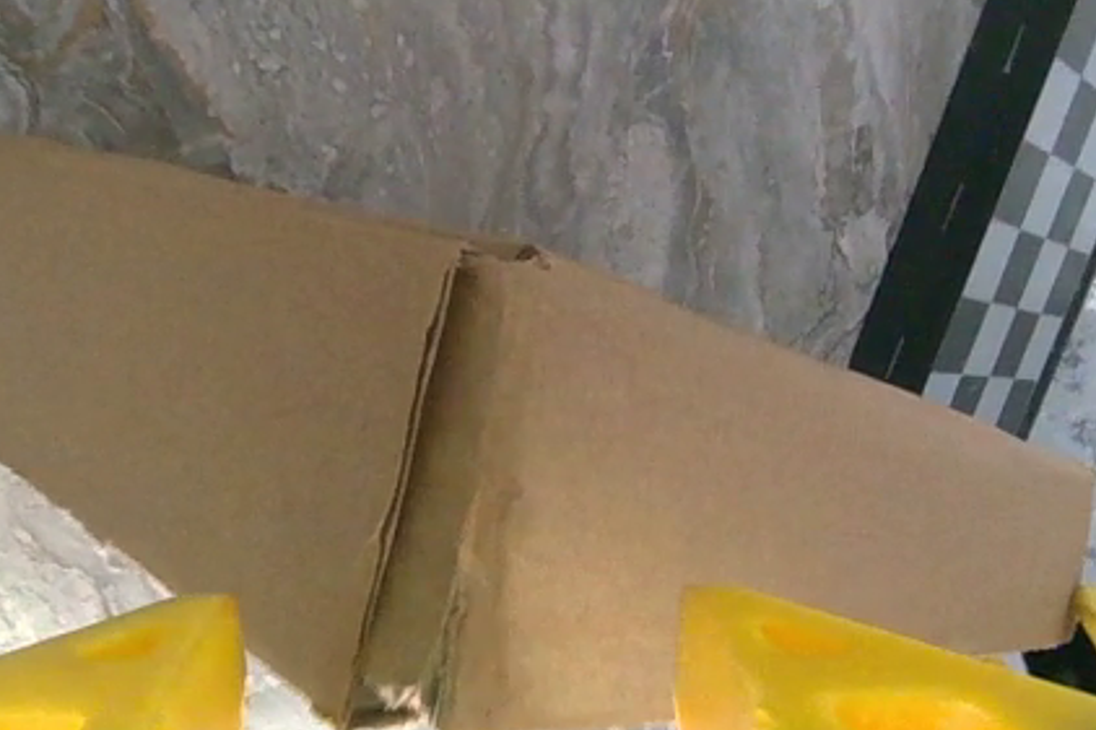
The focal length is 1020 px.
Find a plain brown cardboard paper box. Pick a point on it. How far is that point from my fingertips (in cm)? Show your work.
Where the fingertips would meet: pixel (453, 644), depth ≈ 9.3 cm
Plain brown cardboard paper box: pixel (458, 461), depth ≈ 10.0 cm
Ahead = object depth − fingertip depth = 10.0 − 9.3 = 0.7 cm
Right of the fingertips ≈ 0.1 cm
Down from the fingertips ≈ -1.5 cm
Total distance = √(ahead² + right² + down²) = √(0.7² + 0.1² + (-1.5)²) = 1.7 cm
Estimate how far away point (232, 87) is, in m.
0.255
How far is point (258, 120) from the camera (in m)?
0.263
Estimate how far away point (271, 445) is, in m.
0.117
